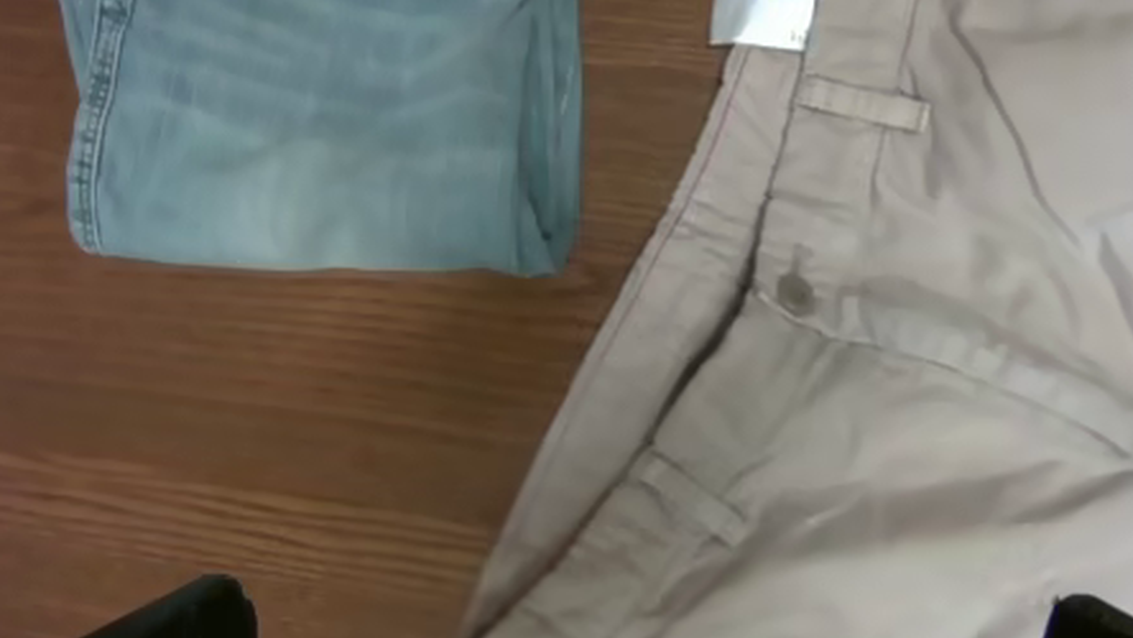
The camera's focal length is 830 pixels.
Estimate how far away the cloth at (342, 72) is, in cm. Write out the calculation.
True size: about 21.5 cm
Edge pixels: (77, 72), (577, 72)
Size in pixels = 577 - 77 = 500 px
Depth = focal length * true size / size in pixels = 830 * 21.5 / 500 = 35.7 cm
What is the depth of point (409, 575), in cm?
37.7
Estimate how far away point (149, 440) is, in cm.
38.7
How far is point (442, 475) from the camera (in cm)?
37.5
